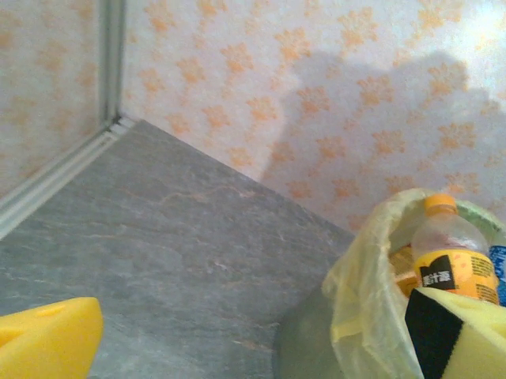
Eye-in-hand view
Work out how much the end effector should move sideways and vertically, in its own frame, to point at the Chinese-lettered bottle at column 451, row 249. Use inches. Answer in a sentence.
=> Aligning the claw with the Chinese-lettered bottle at column 451, row 249 in the gripper's frame takes 6.9 inches to the right and 3.7 inches down.
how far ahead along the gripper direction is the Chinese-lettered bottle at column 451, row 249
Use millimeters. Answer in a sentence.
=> In the gripper's forward direction, the gap from the tips to the Chinese-lettered bottle at column 451, row 249 measures 158 millimeters.
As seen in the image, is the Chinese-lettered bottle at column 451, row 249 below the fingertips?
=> No.
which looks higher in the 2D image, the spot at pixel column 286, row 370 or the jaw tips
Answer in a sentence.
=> The jaw tips are higher in the 2D image.
